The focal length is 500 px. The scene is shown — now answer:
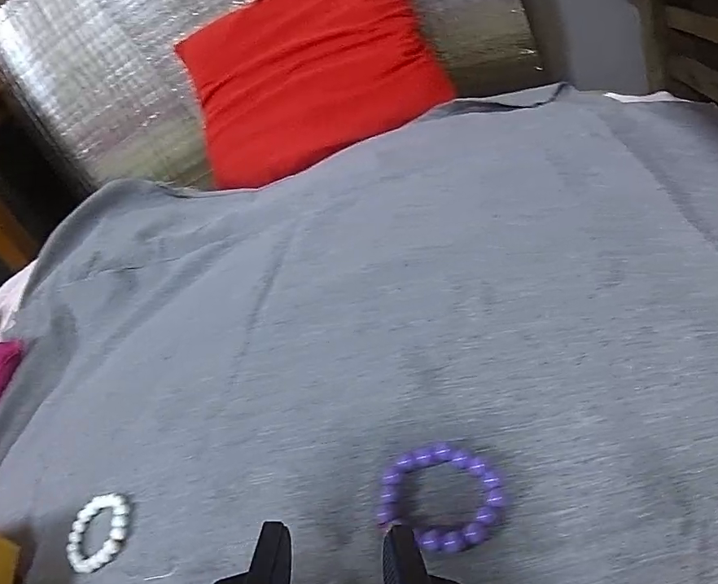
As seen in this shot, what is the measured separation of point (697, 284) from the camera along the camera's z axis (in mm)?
241

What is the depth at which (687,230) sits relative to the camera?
0.276m

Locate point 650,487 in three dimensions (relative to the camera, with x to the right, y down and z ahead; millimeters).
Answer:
(124, 74, 172)

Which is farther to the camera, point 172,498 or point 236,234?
point 236,234

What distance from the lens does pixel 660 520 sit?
15.9 cm

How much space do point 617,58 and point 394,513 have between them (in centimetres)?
98.8

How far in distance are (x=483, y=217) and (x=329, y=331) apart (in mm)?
148

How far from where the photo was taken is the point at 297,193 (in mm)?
579

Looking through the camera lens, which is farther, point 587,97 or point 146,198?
point 146,198

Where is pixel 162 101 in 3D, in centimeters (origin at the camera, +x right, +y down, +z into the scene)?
(-38.9, -41.2, 92.9)

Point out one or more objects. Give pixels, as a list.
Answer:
- white bracelet [100, 530]
- purple bracelet [442, 497]

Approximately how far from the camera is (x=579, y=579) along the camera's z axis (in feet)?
0.511

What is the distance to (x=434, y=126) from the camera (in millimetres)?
582

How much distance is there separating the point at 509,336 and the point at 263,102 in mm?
637

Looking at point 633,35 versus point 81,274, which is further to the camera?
point 633,35

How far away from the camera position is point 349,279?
1.238 feet

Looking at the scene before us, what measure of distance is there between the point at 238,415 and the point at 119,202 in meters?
0.513

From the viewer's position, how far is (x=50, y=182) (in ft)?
3.238
